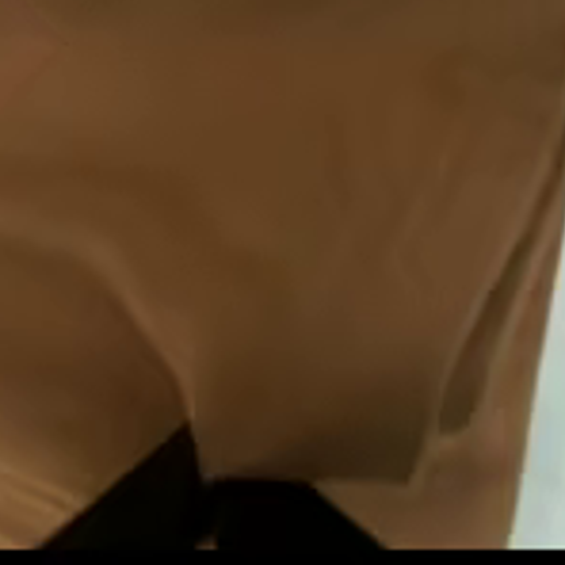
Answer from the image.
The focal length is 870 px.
the depth at the spot at pixel (559,360)? Use centimetres. Leave out the unit.

17.9

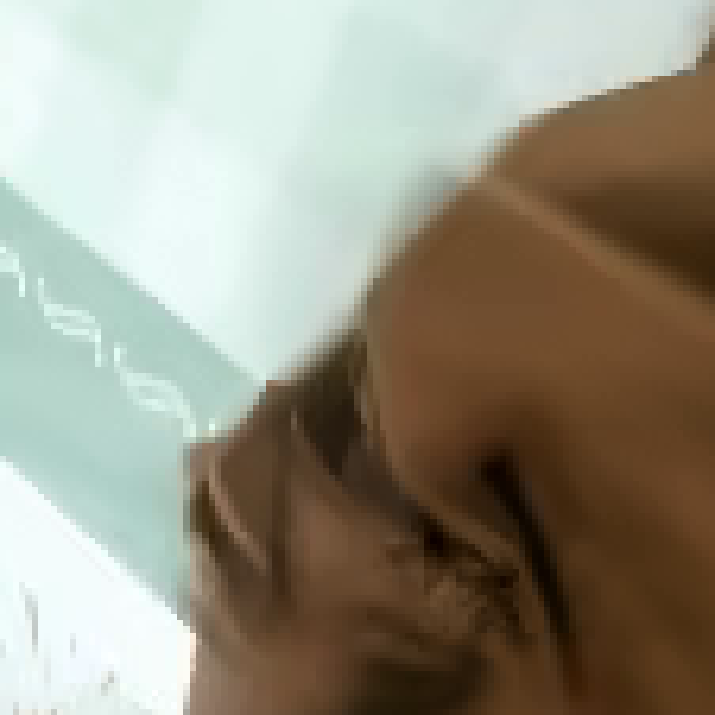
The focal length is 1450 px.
the depth at the spot at pixel (72,281)? Use centimetres. Leave out the unit.

33.2

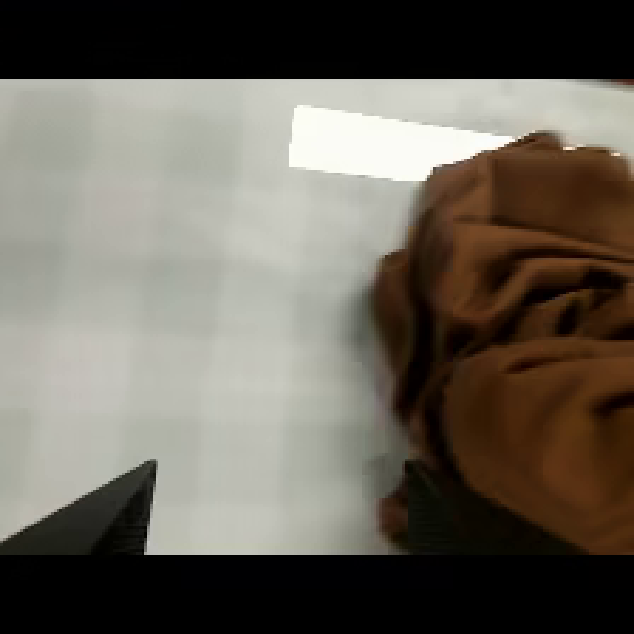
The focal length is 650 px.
the depth at the spot at pixel (355,159)? Use centimetres. Leave out the unit.

35.1

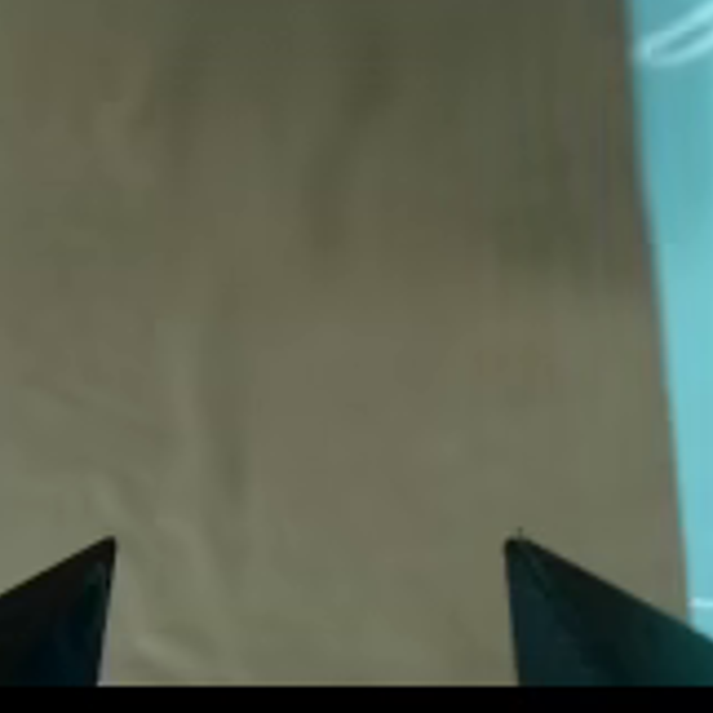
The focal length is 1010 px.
the depth at the spot at pixel (24,551)? Use centimetres. Leave out the unit.

30.1

